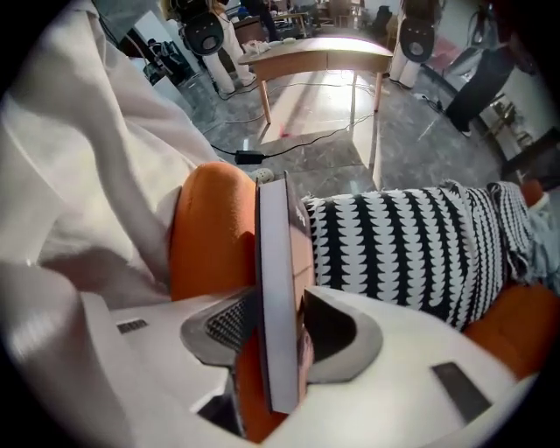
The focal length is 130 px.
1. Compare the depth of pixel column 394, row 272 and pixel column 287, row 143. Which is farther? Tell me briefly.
Pixel column 287, row 143, I'd say.
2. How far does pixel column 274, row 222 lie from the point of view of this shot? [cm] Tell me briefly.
Estimated at 10.4 cm.
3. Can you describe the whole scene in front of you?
A book is between my gripper's jaws, over an orange seat partly covered by a black and white patterned cloth, with pale fabric on the left. Beyond it, a wooden table stands on a shiny grey floor with black cables running across it. Other robot arms and people's legs can be seen in the background.
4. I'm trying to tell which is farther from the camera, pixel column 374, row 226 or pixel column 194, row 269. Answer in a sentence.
Pixel column 374, row 226 is farther.
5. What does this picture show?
My gripper is holding a book above an orange seat with a black and white patterned cloth on it, in a room with a wooden table further back.
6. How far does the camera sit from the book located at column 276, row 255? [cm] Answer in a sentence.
It's 9.9 cm away.
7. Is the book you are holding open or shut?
It's shut.
